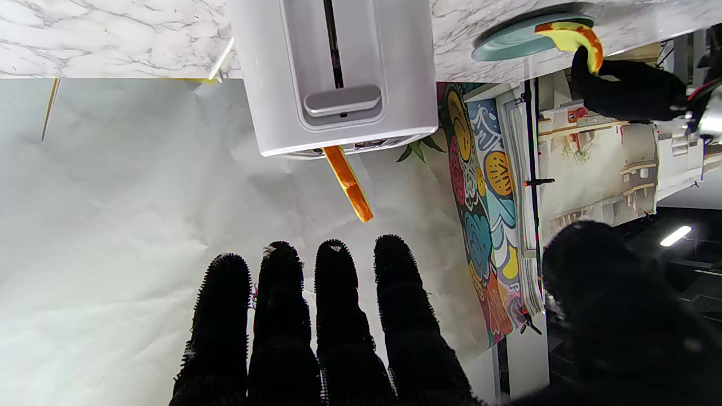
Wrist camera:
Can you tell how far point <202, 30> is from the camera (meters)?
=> 0.363m
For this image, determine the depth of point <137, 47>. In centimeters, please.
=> 38.1cm
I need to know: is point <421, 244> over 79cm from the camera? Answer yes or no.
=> yes
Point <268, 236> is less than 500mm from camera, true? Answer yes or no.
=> no
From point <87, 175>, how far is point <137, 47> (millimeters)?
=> 390mm
